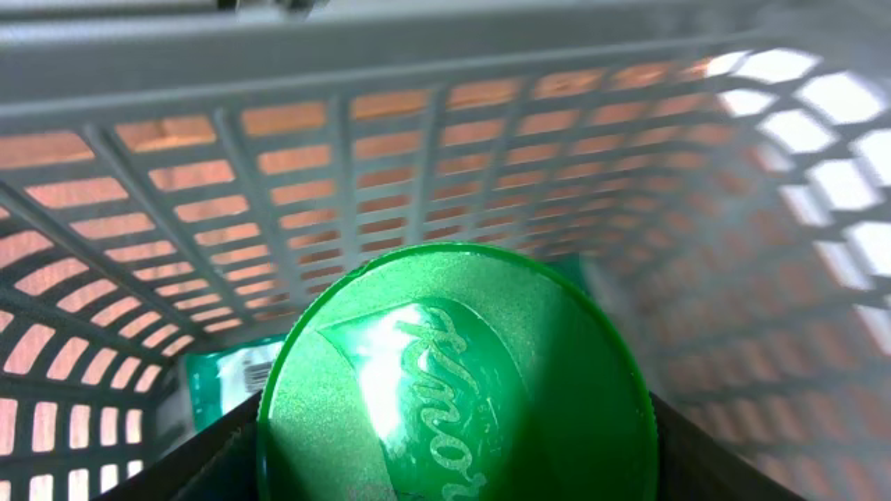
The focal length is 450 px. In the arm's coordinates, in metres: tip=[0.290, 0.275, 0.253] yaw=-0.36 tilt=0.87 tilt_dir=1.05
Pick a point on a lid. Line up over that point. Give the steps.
Lid: pixel (455, 390)
Where the gripper would land: (444, 410)
Gap right in the picture ≈ -0.003 m
Gap up in the picture ≈ 0.002 m
Picture right, in the arm's axes = (cos(yaw), sin(yaw)) = (cos(-0.36), sin(-0.36)) = (0.936, -0.352)
Picture up, in the arm's axes = (-sin(yaw), cos(yaw)) = (0.352, 0.936)
Move = gap right × picture right + gap up × picture up = -0.003 × (0.936, -0.352) + 0.002 × (0.352, 0.936) = (-0.002, 0.003) m
Target = tip + move = (0.290, 0.275) + (-0.002, 0.003) = (0.288, 0.278) m
Length of the move = √((-0.002)² + 0.003²) = 0.004 m
Already lined up (within 0.02 m)? 0.004 < 0.02, so yes
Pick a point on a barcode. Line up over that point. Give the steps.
Barcode: pixel (255, 370)
Where the gripper would land: (444, 410)
Gap right in the picture ≈ -0.087 m
Gap up in the picture ≈ 0.037 m
Picture right, in the arm's axes = (cos(yaw), sin(yaw)) = (cos(-0.36), sin(-0.36)) = (0.936, -0.352)
Picture up, in the arm's axes = (-sin(yaw), cos(yaw)) = (0.352, 0.936)
Move = gap right × picture right + gap up × picture up = -0.087 × (0.936, -0.352) + 0.037 × (0.352, 0.936) = (-0.068, 0.065) m
Target = tip + move = (0.290, 0.275) + (-0.068, 0.065) = (0.222, 0.340) m
Length of the move = √((-0.068)² + 0.065²) = 0.094 m
Already lined up (within 0.02 m)? 0.094 ≥ 0.02, so no
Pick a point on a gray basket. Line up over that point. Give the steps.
Gray basket: pixel (242, 146)
Where the gripper would land: (444, 410)
Gap right in the picture ≈ -0.065 m
Gap up in the picture ≈ 0.088 m
Picture right, in the arm's axes = (cos(yaw), sin(yaw)) = (cos(-0.36), sin(-0.36)) = (0.936, -0.352)
Picture up, in the arm's axes = (-sin(yaw), cos(yaw)) = (0.352, 0.936)
Move = gap right × picture right + gap up × picture up = -0.065 × (0.936, -0.352) + 0.088 × (0.352, 0.936) = (-0.030, 0.105) m
Target = tip + move = (0.290, 0.275) + (-0.030, 0.105) = (0.260, 0.380) m
Length of the move = √((-0.030)² + 0.105²) = 0.109 m
Already lined up (within 0.02 m)? 0.109 ≥ 0.02, so no
